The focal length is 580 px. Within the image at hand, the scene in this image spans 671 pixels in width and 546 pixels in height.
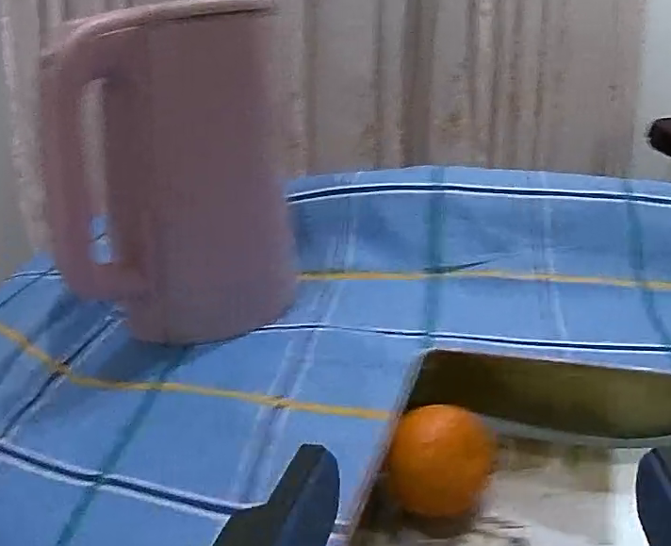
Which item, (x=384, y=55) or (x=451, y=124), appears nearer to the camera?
(x=384, y=55)

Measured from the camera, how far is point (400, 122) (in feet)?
4.660

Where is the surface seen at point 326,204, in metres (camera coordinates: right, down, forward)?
(-0.008, -0.057, 0.484)

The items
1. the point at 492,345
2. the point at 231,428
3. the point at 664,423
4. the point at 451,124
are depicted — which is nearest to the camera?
the point at 664,423

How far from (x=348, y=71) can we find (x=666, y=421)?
115.4 centimetres

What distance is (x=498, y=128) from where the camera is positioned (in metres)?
1.664

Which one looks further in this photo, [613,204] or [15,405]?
[613,204]

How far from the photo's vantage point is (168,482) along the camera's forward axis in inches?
10.08

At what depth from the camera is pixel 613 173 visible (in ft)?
7.625

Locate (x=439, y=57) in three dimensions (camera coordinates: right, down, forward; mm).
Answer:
(242, -546, 1382)

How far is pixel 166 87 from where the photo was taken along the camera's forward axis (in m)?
0.315

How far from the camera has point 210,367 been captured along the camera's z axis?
0.345 meters

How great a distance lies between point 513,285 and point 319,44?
982mm

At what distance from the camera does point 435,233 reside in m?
0.444

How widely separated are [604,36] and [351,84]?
4.462 feet

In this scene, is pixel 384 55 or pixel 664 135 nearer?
pixel 384 55

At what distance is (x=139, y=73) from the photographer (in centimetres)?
30.8

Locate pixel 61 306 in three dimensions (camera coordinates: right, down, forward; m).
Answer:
(-0.201, 0.020, 0.388)

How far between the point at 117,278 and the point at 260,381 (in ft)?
0.361

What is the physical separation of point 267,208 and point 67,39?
0.172 m

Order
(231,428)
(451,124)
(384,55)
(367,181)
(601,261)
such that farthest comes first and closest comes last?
(451,124) → (384,55) → (367,181) → (601,261) → (231,428)

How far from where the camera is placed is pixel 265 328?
389mm

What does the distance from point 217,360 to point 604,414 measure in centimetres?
22.6
